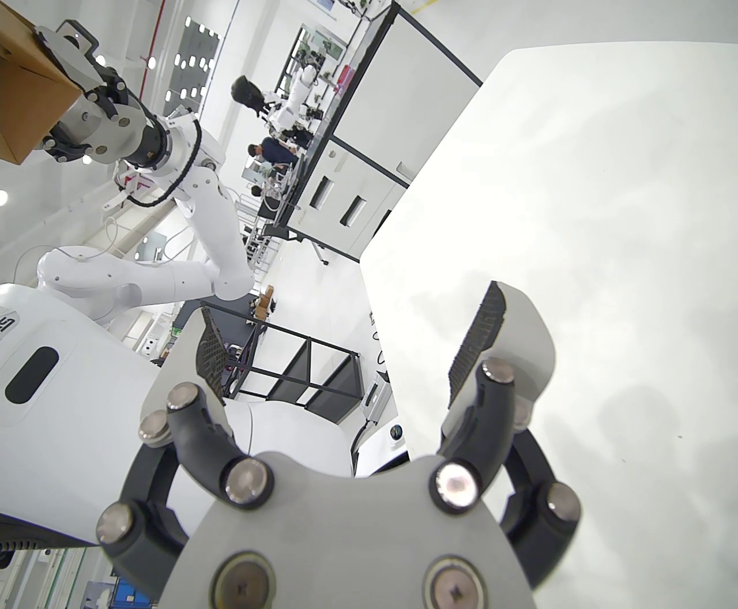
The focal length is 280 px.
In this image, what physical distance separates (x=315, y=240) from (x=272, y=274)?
18.203 feet

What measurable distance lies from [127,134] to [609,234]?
1.718ft

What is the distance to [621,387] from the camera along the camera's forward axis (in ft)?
0.74

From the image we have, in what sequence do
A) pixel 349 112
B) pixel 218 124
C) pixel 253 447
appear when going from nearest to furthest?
pixel 253 447
pixel 349 112
pixel 218 124

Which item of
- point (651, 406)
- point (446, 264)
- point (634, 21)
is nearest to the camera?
point (651, 406)

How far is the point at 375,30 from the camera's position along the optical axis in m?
0.76

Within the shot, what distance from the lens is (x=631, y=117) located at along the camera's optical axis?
0.30 m

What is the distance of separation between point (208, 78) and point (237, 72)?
1.979 ft

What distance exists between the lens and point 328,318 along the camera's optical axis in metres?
2.75

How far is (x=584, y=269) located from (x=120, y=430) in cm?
55.8

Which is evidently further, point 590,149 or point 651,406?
point 590,149

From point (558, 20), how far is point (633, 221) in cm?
213.8

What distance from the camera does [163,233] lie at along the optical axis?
5659 mm

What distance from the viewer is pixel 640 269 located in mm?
246

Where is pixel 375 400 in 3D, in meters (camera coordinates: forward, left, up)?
(1.526, -0.052, -0.622)

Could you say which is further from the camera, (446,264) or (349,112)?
(349,112)

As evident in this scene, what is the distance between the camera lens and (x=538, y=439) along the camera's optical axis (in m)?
0.27

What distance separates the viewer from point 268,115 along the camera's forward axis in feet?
6.63

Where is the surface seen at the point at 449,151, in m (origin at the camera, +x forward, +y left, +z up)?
(0.618, -0.189, 0.307)

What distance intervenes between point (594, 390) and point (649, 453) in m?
0.06

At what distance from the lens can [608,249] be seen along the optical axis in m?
0.28

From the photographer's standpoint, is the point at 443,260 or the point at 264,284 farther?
the point at 264,284

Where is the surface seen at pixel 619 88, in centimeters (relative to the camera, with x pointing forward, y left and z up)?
(32.2, -32.6, 25.5)
